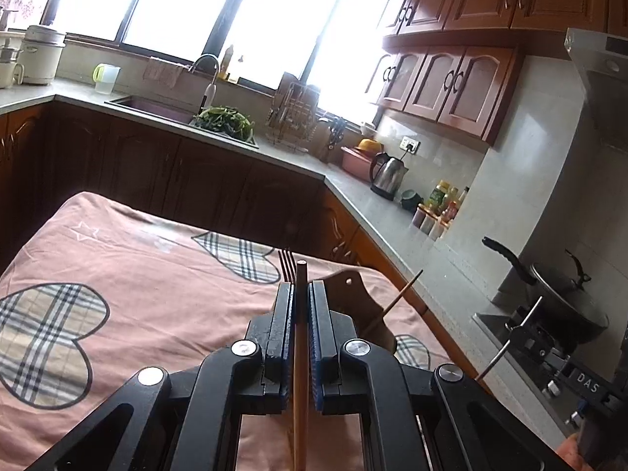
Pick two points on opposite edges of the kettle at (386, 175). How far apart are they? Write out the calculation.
Real span ~ 19.4 cm
Endpoints: (370, 167), (401, 182)
Span in pixels = sqrt((401 - 370)**2 + (182 - 167)**2) = 34 px
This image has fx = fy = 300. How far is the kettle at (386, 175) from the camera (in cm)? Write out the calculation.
Depth = focal length * real span / span in pixels = 300 * 19.4 / 34 = 171.2 cm
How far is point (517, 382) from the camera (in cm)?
43.3
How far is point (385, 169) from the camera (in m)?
1.610
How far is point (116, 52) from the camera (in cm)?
144.9
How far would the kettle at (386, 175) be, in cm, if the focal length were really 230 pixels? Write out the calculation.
Depth = focal length * real span / span in pixels = 230 * 19.4 / 34 = 131.2 cm
